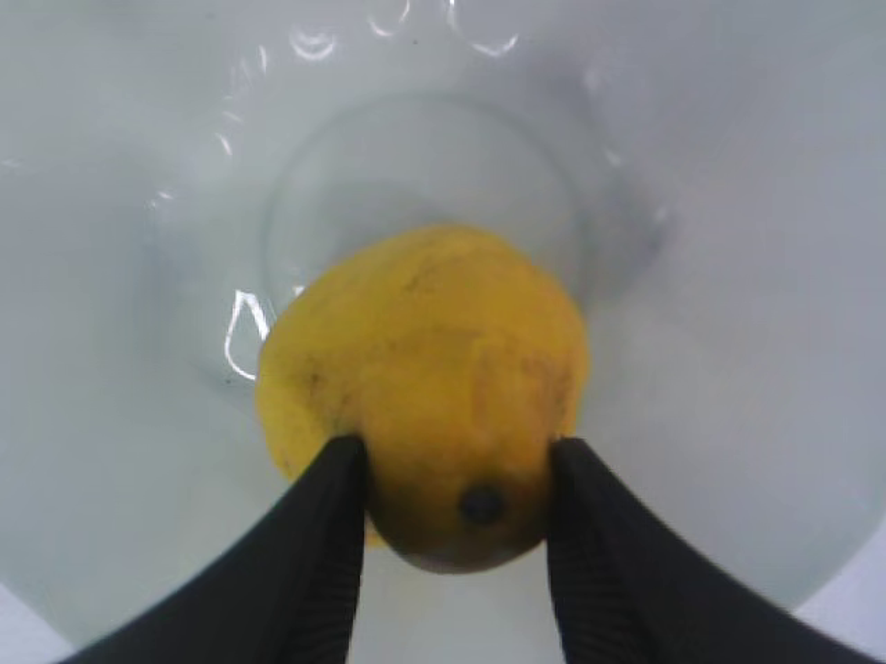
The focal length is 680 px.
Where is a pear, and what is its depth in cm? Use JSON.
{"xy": [428, 393], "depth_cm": 10.7}
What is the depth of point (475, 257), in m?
0.14
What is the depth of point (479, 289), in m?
0.13
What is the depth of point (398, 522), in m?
0.11
